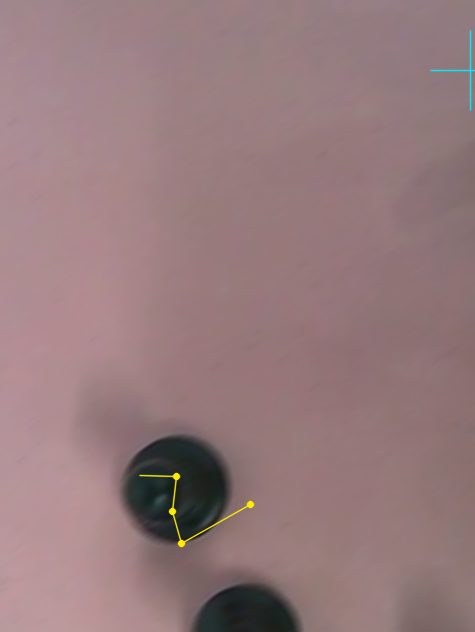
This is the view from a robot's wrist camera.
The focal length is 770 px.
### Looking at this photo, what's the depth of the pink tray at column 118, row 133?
I'd say 13.0 cm.

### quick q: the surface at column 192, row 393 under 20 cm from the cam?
Yes

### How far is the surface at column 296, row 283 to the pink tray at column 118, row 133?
That's roughly 3.9 cm.

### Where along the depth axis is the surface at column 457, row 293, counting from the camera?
Looks like 11.9 cm.

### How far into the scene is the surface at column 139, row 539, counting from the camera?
Close to 11.6 cm.

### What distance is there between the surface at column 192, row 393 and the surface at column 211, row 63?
Just about 5.5 cm.

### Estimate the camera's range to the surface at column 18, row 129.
Roughly 13.2 cm.

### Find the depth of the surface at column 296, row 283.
12.2 cm, roughly.

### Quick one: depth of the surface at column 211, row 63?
Looks like 13.1 cm.

